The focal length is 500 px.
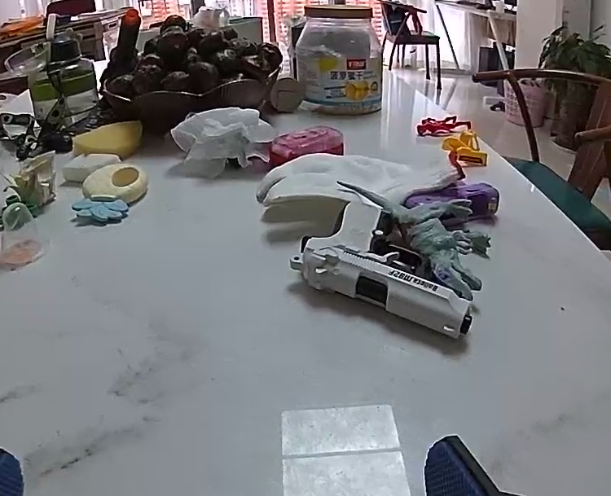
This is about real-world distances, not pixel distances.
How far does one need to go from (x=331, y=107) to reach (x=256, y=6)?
415.3 cm

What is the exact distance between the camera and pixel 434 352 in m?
0.268

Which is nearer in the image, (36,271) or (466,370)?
(466,370)

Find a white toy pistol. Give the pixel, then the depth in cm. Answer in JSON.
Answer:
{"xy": [382, 283], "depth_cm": 29.0}

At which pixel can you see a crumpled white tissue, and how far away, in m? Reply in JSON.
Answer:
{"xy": [223, 136], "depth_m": 0.465}

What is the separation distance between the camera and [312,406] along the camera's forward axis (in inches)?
9.22

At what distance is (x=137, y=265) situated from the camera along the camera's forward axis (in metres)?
0.343

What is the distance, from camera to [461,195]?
388mm

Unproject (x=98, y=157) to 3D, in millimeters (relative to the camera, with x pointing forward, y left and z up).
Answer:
(483, 211, 98)

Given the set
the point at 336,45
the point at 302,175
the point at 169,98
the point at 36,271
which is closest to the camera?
the point at 36,271

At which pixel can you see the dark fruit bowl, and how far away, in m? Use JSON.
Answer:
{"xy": [195, 75], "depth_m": 0.530}

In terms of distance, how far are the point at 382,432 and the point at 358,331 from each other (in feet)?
0.238

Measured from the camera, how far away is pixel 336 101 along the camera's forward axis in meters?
0.642

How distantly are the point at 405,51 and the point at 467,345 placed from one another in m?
4.231

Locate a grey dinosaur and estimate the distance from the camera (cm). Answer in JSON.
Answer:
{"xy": [431, 234], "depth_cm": 33.4}

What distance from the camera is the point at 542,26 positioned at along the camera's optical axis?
292.5cm

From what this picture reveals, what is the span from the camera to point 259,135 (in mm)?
477

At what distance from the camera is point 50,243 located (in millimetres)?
372

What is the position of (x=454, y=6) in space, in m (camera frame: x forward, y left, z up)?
(3.734, -1.295, 2.021)

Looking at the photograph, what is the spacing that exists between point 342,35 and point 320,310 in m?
0.456

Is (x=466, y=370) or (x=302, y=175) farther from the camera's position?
(x=302, y=175)
